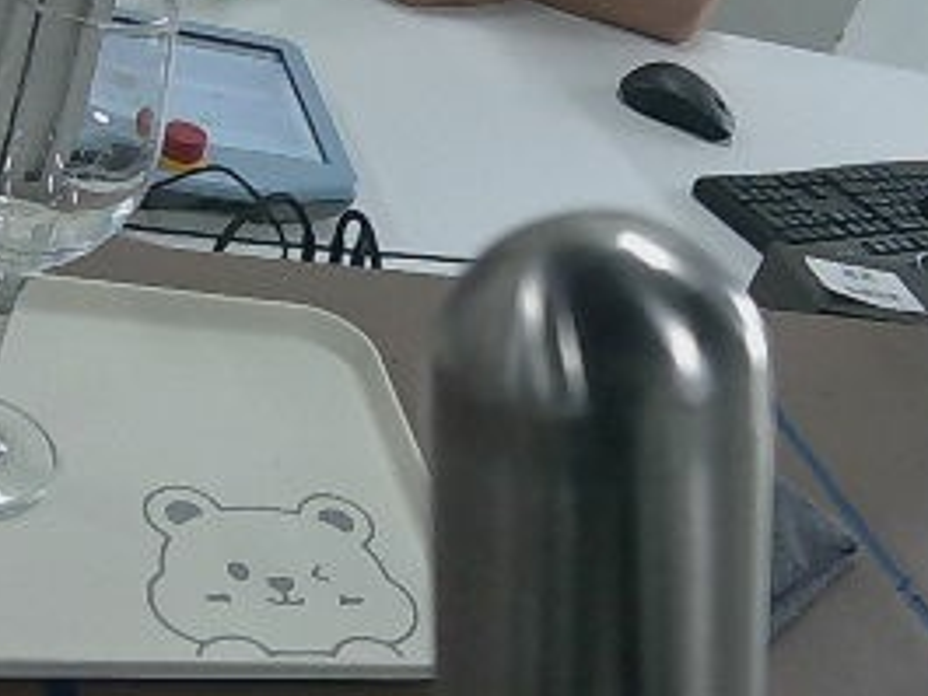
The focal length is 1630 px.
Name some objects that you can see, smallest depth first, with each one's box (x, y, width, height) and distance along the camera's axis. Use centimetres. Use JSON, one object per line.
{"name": "gray pouch", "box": [770, 476, 88, 164], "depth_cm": 72.0}
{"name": "black computer mouse", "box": [620, 59, 115, 84], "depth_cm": 143.2}

